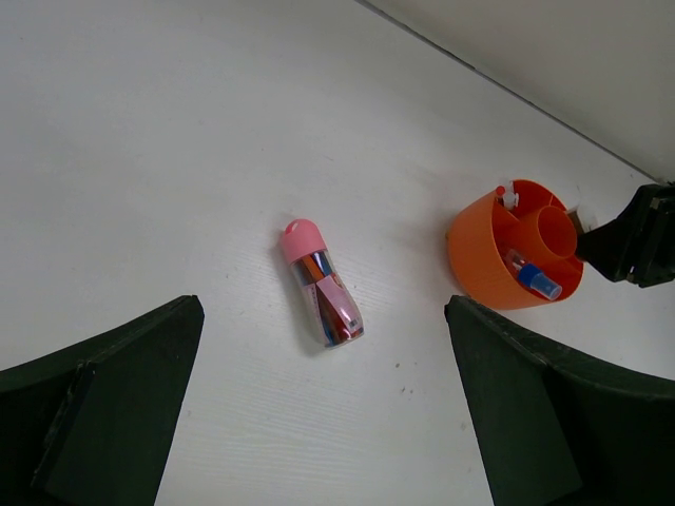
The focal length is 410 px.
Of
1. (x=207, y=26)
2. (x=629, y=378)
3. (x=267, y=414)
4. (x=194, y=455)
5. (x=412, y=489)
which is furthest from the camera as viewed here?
(x=207, y=26)

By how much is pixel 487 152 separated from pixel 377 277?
0.292 meters

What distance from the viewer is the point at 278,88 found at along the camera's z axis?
48.9 cm

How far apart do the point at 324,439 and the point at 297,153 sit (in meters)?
0.308

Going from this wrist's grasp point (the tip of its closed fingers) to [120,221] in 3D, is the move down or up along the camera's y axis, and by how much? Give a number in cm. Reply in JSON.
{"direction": "up", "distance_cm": 5.0}

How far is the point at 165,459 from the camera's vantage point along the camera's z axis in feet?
0.396

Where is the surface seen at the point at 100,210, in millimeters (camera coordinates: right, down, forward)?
(-218, -44, 372)

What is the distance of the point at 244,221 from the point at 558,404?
0.382 meters

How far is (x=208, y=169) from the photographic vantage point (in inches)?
16.73

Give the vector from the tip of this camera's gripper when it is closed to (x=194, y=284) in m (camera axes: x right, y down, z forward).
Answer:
(-0.132, 0.007, 0.239)

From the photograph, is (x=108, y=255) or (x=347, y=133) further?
(x=347, y=133)

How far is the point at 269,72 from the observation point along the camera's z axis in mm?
490

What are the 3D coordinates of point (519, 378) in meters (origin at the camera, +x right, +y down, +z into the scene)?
(0.040, 0.027, 0.092)

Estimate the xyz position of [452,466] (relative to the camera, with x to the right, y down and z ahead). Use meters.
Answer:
(0.124, 0.228, 0.450)

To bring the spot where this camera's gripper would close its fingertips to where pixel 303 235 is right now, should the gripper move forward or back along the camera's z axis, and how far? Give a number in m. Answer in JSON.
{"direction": "forward", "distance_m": 0.260}

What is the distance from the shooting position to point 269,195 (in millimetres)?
446

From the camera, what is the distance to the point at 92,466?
0.281 ft

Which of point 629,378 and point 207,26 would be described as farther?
point 207,26

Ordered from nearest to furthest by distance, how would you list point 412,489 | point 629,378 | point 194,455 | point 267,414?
point 629,378 → point 194,455 → point 267,414 → point 412,489

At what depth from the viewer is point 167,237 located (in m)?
0.389

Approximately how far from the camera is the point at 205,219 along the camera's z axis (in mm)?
409

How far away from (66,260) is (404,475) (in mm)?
381

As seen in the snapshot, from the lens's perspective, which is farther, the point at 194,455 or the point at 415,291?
the point at 415,291

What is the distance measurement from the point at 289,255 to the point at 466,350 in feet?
0.974

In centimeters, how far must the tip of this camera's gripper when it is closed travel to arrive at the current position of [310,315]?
27.6

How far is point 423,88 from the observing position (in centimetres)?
59.6

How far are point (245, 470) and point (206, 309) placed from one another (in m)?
0.148
